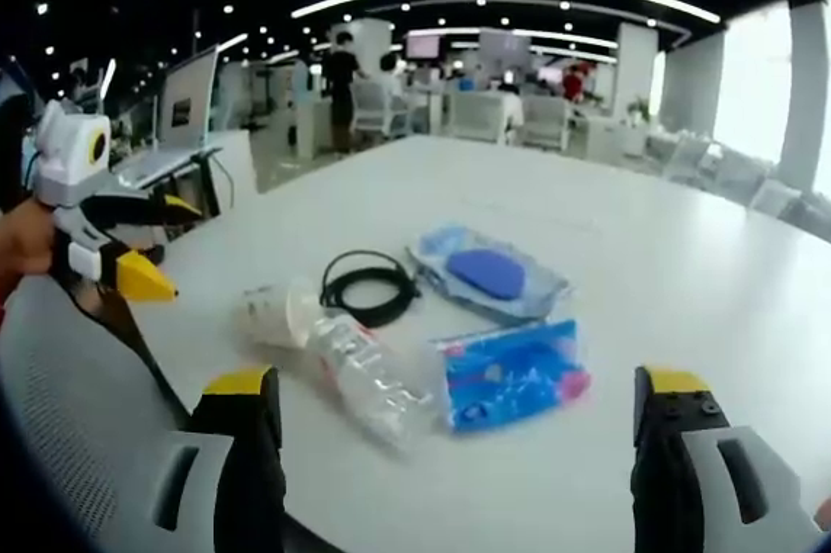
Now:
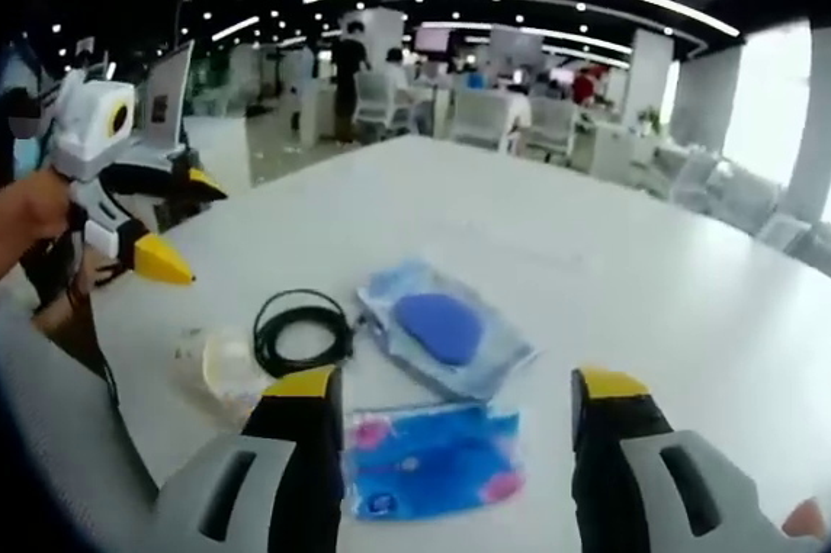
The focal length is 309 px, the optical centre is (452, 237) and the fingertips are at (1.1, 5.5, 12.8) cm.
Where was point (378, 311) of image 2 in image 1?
[432, 265]
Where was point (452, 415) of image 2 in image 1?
[516, 335]
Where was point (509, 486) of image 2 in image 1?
[578, 385]
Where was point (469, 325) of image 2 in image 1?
[513, 270]
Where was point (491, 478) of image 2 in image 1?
[562, 379]
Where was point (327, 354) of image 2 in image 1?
[393, 302]
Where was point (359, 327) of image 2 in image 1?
[419, 278]
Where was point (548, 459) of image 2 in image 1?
[605, 367]
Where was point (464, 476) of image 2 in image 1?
[539, 380]
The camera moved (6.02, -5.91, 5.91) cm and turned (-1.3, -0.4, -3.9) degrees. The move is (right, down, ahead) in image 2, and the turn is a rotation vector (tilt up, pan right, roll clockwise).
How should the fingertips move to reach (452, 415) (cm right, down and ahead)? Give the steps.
Match in image 1: (516, 335)
Lens distortion: too large to triangulate
Estimated depth ≈ 23.6 cm
Right of the camera ≈ 0.0 cm
Down from the camera ≈ 15.5 cm
From the fingertips = (right, down, depth) − fingertips = (0.0, 15.5, 23.6) − (1.1, 5.5, 12.8) = (-1.1, 10.0, 10.8) cm
Between the fingers? no
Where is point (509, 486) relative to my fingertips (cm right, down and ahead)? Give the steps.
Match in image 1: (578, 385)
Lens distortion: too large to triangulate
Estimated depth ≈ 17.5 cm
Right of the camera ≈ 4.3 cm
Down from the camera ≈ 19.0 cm
From the fingertips = (right, down, depth) − fingertips = (4.3, 19.0, 17.5) − (1.1, 5.5, 12.8) = (3.2, 13.5, 4.7) cm
Between the fingers? no
